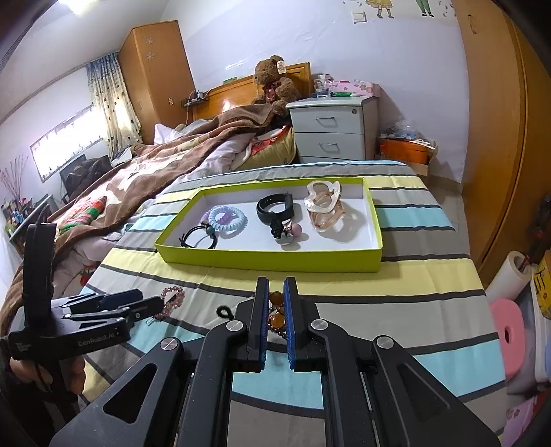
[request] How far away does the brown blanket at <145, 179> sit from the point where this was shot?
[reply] 77.3 cm.
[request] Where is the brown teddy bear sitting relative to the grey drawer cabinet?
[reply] The teddy bear is next to the grey drawer cabinet, to its left.
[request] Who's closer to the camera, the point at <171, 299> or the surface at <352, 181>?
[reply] The point at <171, 299>.
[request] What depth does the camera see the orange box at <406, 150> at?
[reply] 95.1 cm.
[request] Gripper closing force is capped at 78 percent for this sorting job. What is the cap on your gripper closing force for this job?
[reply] 78 percent
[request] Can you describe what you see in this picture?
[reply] A black two-fingered gripper points toward a striped surface in a bedroom, where a green-rimmed tray holds several ring-shaped bands and a few more small items lie outside it.
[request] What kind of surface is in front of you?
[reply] It is a flat surface with blue, yellow, grey and white stripes.
